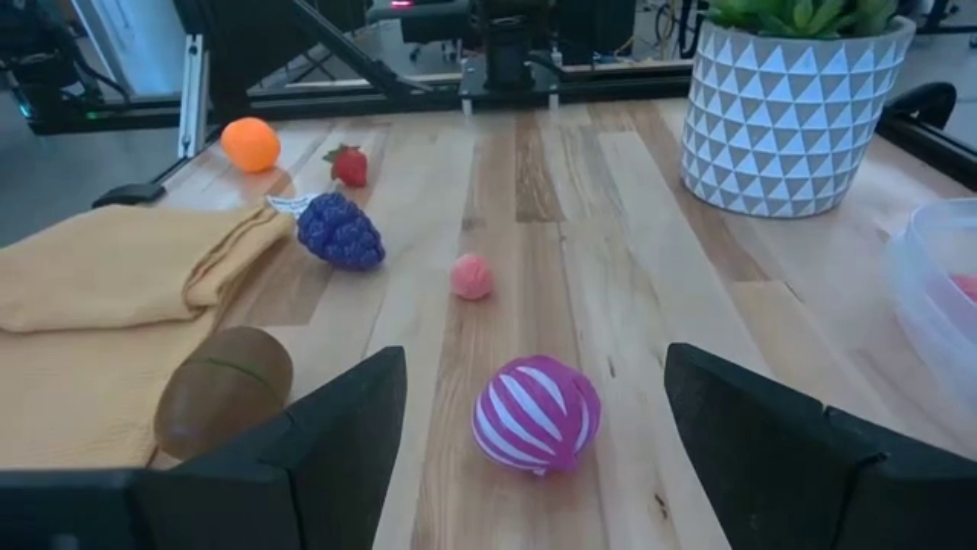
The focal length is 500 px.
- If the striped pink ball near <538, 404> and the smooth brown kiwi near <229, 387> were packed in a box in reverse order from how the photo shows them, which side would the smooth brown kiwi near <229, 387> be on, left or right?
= right
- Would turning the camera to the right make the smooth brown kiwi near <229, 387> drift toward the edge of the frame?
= yes
